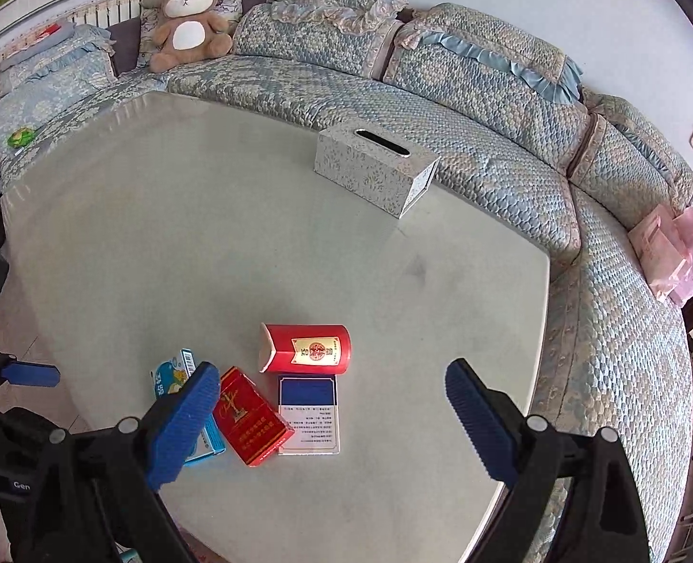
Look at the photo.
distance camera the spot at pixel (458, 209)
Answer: ~52.2cm
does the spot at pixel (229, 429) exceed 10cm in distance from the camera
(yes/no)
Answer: Yes
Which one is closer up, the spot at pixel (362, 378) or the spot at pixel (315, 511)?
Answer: The spot at pixel (315, 511)
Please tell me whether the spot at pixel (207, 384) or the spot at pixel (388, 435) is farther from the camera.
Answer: The spot at pixel (388, 435)
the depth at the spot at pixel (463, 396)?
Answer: ~9.6cm
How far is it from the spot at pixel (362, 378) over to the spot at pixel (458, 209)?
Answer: ~37.4cm
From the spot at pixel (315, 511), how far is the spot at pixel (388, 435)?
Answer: ~11.5cm
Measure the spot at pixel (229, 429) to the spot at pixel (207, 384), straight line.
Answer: ~17.9cm
